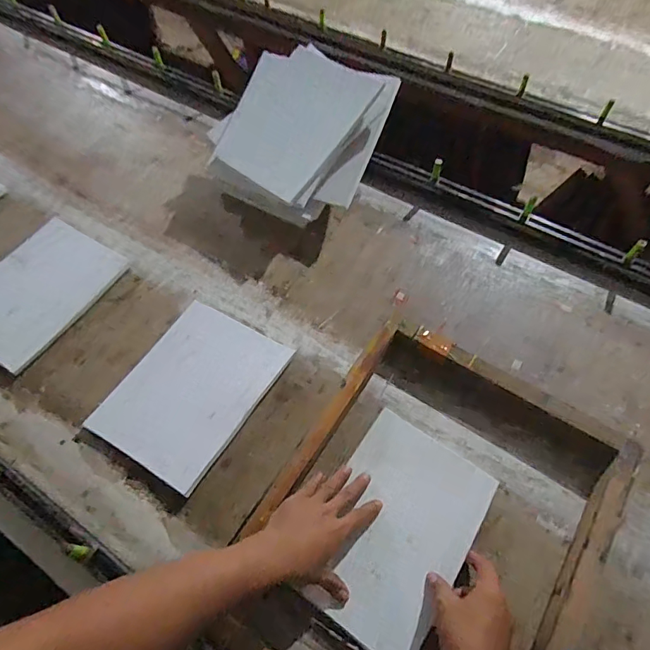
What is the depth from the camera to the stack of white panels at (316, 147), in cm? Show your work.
Edges: (314, 46), (248, 204)
True span across the view: about 32.0 cm
Span in the image = sqrt((314 - 248)^2 + (204 - 46)^2) = 171 px
Focal length: about 450 px
Depth = focal length * true span / span in the image = 450 * 32.0 / 171 = 84.2 cm
